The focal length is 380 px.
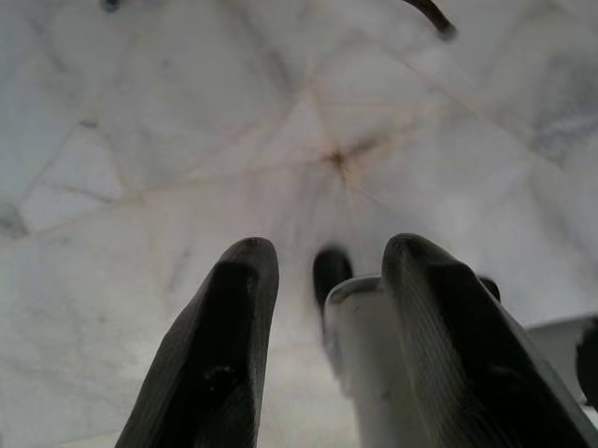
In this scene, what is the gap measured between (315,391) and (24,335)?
540 mm

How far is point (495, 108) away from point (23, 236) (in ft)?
2.968

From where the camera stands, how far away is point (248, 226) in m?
0.688

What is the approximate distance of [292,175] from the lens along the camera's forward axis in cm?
69.0

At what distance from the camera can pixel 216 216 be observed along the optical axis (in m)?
0.688

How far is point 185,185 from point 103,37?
37.2 centimetres

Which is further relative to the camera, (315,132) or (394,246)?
(315,132)

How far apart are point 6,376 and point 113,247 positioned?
30.4 cm

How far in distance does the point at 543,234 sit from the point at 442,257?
717 mm

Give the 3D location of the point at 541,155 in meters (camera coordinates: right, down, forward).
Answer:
(0.437, -0.132, 0.688)

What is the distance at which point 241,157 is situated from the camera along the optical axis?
2.269 feet

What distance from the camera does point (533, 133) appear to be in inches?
27.26

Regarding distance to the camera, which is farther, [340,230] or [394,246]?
[340,230]

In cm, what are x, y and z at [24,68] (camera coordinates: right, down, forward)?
(-56.9, -32.6, 76.6)

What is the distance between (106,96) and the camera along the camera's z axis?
715mm

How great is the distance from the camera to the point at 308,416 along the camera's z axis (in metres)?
0.670

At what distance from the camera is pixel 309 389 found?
2.204ft

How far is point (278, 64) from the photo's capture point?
69.7 cm

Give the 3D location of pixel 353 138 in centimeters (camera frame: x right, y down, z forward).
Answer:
(9.3, -16.2, 69.1)

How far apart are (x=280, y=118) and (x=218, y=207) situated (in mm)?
200
